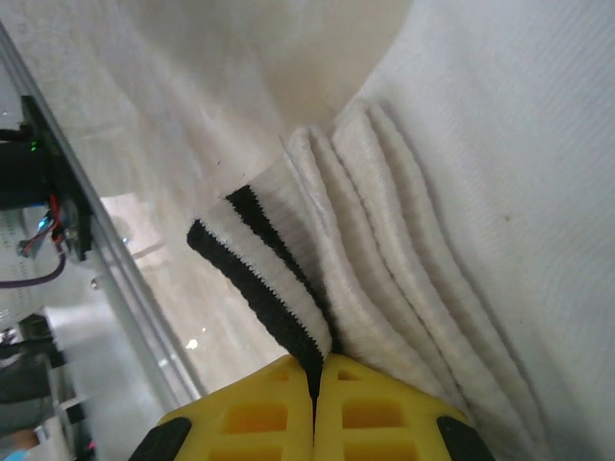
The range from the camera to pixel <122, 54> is 0.19 meters.
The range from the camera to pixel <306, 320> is 0.08 meters.
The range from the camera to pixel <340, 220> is 0.08 meters.
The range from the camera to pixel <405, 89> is 0.08 meters.
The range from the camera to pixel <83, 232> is 0.32 meters.
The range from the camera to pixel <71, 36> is 0.25 meters.
